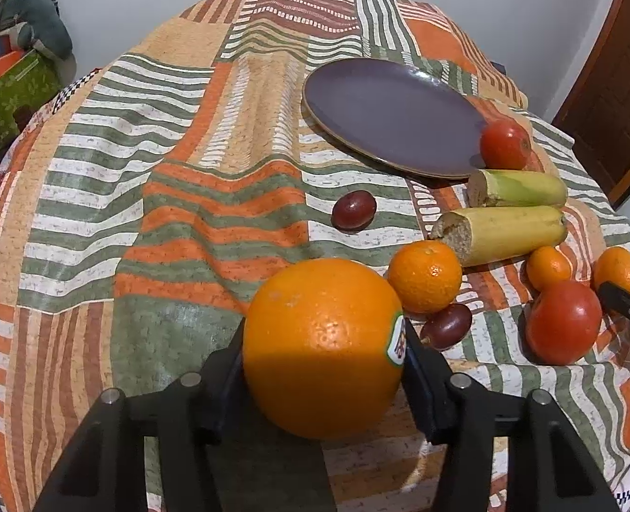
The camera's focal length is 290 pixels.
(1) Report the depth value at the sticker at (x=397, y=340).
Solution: about 8.6 centimetres
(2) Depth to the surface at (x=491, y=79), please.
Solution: about 37.4 centimetres
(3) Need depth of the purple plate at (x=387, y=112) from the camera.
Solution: about 23.9 centimetres
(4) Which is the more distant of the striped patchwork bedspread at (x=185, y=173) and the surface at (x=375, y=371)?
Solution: the striped patchwork bedspread at (x=185, y=173)
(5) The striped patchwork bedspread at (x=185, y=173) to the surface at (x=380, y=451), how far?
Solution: about 19.8 centimetres
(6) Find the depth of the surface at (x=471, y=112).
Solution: about 25.2 centimetres
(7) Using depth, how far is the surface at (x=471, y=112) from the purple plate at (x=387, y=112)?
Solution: about 10.6 centimetres
